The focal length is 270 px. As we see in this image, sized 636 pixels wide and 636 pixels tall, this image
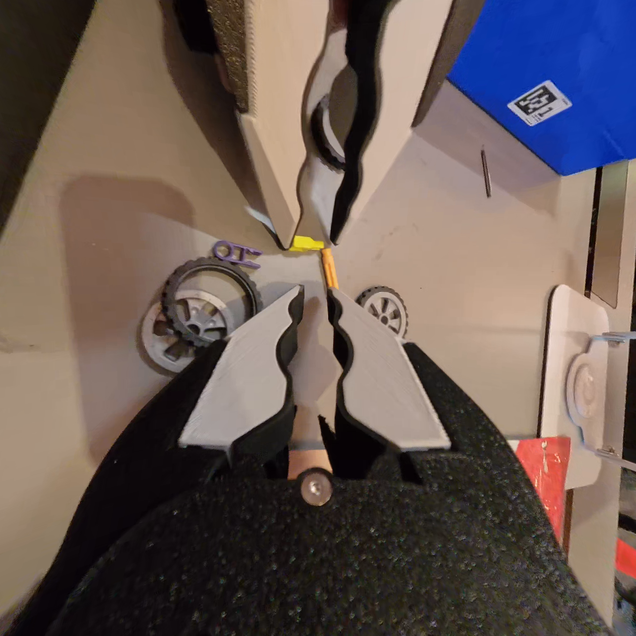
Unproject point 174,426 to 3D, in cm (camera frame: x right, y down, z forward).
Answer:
(-3.6, 2.7, 6.6)

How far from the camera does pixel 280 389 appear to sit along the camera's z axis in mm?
77

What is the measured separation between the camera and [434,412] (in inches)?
2.78

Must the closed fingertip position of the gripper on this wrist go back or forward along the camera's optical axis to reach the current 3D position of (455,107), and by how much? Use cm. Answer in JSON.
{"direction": "forward", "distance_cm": 7.3}

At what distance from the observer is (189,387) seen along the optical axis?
77 mm

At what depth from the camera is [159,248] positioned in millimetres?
123

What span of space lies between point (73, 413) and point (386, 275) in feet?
0.593

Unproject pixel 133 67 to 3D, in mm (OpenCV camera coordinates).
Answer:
(-82, -112, 119)

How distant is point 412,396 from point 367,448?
19 millimetres

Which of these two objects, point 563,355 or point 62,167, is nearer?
point 62,167

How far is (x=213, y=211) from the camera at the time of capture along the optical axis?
13.4 cm

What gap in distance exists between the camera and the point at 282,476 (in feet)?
0.477

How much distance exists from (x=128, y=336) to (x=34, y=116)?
0.291 feet

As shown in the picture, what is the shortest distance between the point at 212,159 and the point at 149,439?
0.131 meters

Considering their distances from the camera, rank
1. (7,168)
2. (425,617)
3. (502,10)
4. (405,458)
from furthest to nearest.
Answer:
(502,10) → (7,168) → (405,458) → (425,617)

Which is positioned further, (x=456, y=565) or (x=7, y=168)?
(x=7, y=168)

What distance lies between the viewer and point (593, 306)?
0.344 m

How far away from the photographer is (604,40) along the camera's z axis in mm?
172

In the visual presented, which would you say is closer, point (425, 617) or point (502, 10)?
point (425, 617)

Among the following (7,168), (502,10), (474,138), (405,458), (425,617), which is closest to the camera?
(425,617)

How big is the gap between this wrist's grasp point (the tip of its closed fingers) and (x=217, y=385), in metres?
0.088

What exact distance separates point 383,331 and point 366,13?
110 mm

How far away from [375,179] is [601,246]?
17.30 inches

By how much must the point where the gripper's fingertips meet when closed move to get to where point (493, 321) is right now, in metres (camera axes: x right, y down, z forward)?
(0.162, 0.018, 0.095)

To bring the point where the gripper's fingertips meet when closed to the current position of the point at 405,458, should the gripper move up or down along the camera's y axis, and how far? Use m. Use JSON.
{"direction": "down", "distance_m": 0.048}

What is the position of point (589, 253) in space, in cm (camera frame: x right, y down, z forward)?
(36.7, -8.7, 36.1)

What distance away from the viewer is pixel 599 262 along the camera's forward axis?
0.366 metres
